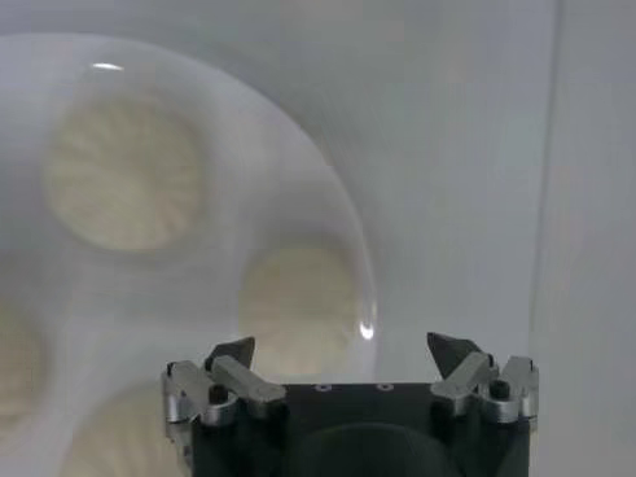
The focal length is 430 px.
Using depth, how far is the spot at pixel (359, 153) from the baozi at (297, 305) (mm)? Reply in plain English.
The distance separating the spot at pixel (359, 153) and the baozi at (297, 305) is roughly 126 millimetres.
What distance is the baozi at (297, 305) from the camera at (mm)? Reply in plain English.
The picture puts the baozi at (297, 305) at a depth of 301 millimetres.
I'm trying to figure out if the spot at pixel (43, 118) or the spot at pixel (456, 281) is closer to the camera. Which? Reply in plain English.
Of the spot at pixel (43, 118) and the spot at pixel (456, 281), the lower depth value goes to the spot at pixel (43, 118).
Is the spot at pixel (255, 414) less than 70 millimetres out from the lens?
no
